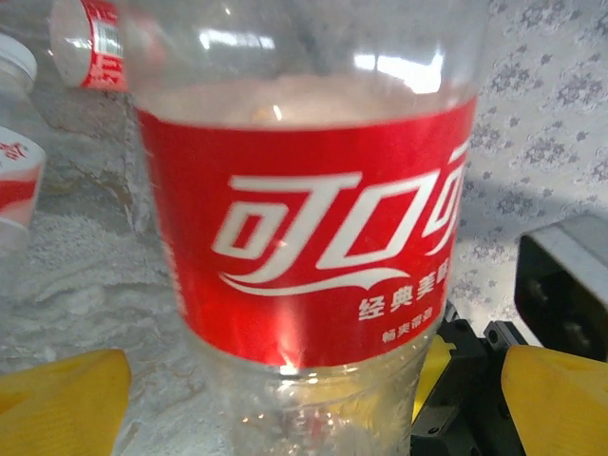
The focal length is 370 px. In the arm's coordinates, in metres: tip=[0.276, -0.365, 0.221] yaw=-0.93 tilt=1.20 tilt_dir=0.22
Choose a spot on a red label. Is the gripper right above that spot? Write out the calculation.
Red label: pixel (106, 73)
Going straight down, the gripper lands at: (56, 419)
Offset right in the image: about -0.055 m (as if seen from straight overhead; perspective puts the point's pixel right of the landing spot)
Offset up in the image: about 0.212 m
Image right, in the arm's axes = (cos(yaw), sin(yaw)) = (cos(-0.93), sin(-0.93)) = (0.598, -0.802)
Image up, in the arm's axes = (-sin(yaw), cos(yaw)) = (0.802, 0.598)
Move = offset right * image right + offset up * image up = -0.055 * (0.598, -0.802) + 0.212 * (0.802, 0.598) = (0.137, 0.171) m
Goal = tip + move = (0.276, -0.365) + (0.137, 0.171) = (0.413, -0.194) m
Distance to move = sqrt(0.137^2 + 0.171^2) = 0.219 m
Lined up (within 0.02 m)? 0.219 >= 0.02, so no
